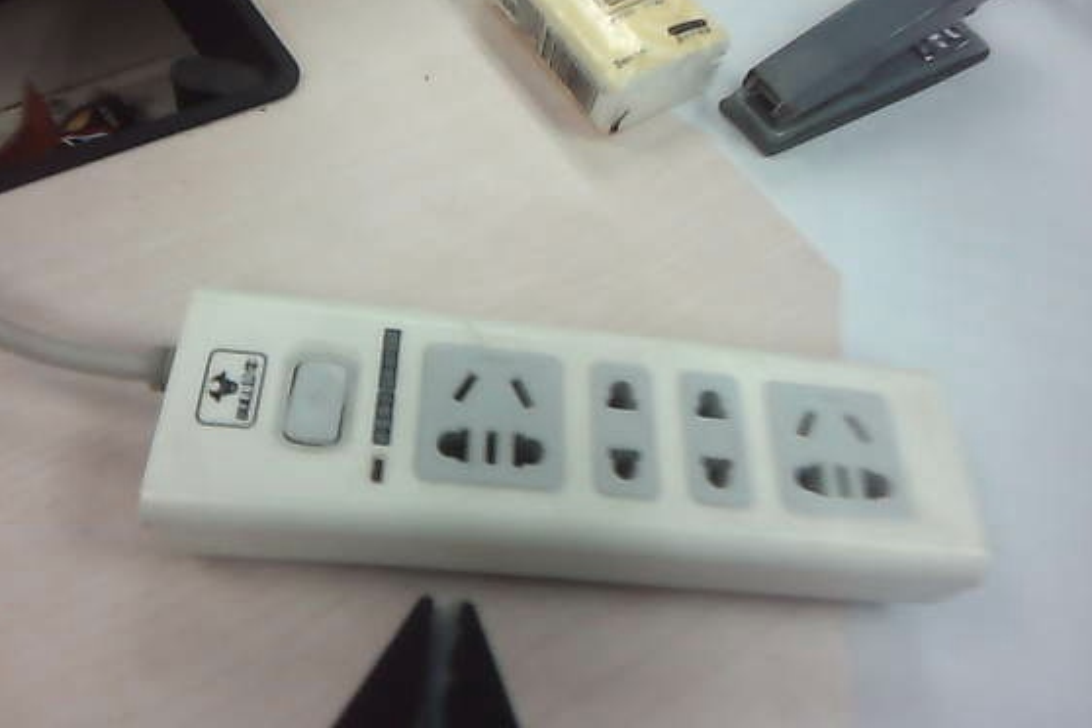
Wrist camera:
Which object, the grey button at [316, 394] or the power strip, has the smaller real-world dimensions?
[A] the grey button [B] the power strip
[A] the grey button

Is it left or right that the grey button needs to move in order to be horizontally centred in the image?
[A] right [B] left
[A] right

